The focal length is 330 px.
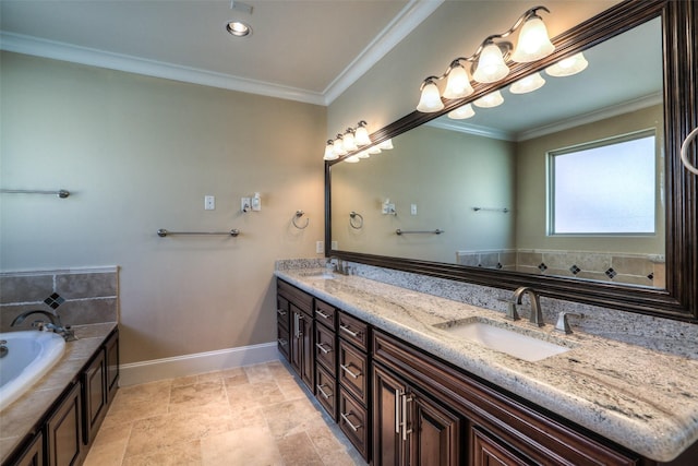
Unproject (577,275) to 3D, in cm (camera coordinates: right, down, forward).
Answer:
(86, 16, 124)

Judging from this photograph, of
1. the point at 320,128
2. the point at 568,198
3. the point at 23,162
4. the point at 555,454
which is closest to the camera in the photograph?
the point at 555,454

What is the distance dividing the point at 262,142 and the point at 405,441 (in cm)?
260

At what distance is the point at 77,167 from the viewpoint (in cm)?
244

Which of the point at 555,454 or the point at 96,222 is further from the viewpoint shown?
the point at 96,222

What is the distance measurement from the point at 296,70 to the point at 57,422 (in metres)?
2.65

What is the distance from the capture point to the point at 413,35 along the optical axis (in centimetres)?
205

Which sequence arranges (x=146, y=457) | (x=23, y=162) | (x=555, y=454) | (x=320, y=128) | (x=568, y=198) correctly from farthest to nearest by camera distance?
(x=320, y=128) > (x=23, y=162) > (x=146, y=457) > (x=568, y=198) > (x=555, y=454)

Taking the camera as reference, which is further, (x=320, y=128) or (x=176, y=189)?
(x=320, y=128)

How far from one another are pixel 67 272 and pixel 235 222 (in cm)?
123

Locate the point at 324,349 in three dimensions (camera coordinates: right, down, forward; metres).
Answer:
(-0.15, 0.72, 2.03)

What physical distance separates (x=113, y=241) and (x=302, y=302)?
1555 mm

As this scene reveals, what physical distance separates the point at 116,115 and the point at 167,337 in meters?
1.81

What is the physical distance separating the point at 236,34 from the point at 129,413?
104 inches

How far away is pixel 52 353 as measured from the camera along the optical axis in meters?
1.79

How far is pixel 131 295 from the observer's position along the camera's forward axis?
8.50 ft

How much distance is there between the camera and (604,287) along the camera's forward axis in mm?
1150

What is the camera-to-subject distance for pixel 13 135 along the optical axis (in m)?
2.28

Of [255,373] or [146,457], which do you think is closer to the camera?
[146,457]

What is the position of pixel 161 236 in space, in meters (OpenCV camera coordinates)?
(-1.52, 0.03, 2.67)

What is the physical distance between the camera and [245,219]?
2.96m

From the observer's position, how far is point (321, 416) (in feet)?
7.10

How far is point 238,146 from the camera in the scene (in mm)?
2934
